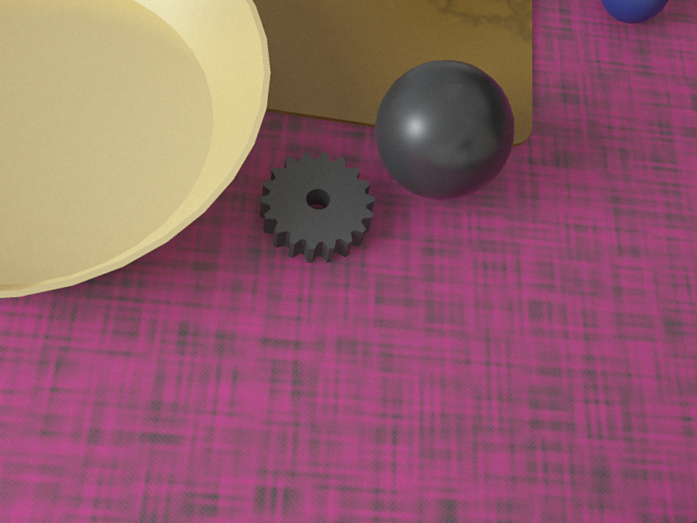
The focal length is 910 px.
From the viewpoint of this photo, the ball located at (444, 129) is 406 mm away.
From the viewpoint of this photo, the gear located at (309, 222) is 432 mm away.
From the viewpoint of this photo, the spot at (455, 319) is 433 mm away.
